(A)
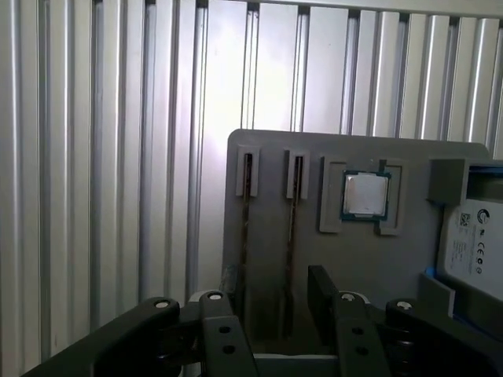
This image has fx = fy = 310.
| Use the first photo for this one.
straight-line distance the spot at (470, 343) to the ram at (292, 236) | 159 millimetres. |
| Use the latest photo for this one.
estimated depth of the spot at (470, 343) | 85 millimetres. |
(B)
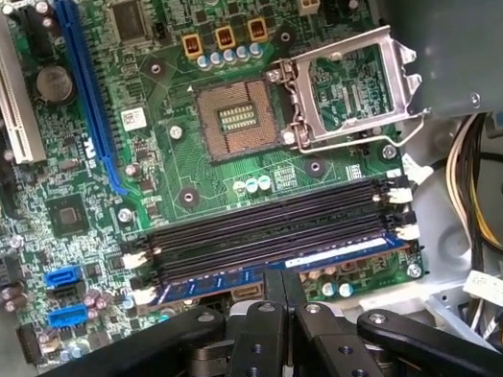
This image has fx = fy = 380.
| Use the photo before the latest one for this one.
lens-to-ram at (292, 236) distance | 241 millimetres. |
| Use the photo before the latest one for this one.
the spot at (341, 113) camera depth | 243 millimetres. |
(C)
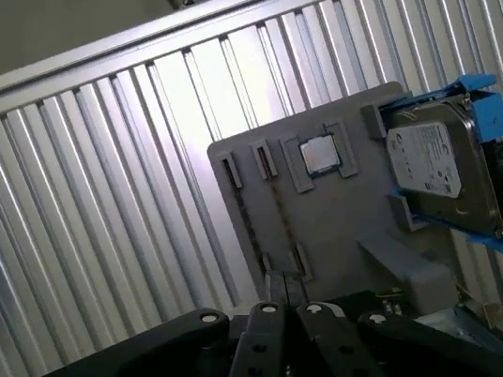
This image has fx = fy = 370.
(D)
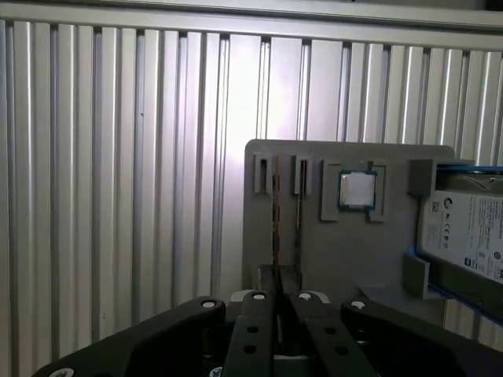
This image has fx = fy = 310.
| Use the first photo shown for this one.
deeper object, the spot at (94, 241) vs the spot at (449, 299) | The spot at (94, 241). |
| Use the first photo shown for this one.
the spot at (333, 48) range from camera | 238 millimetres. |
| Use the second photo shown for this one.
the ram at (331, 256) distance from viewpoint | 195 millimetres. |
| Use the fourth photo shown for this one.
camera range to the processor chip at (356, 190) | 288 millimetres. |
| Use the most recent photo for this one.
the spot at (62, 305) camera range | 307 millimetres. |
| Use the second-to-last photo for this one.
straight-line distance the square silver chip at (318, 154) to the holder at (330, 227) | 77 millimetres. |
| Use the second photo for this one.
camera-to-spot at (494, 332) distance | 203 millimetres. |
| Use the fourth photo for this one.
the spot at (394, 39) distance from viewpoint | 297 millimetres. |
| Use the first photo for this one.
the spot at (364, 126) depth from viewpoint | 244 millimetres. |
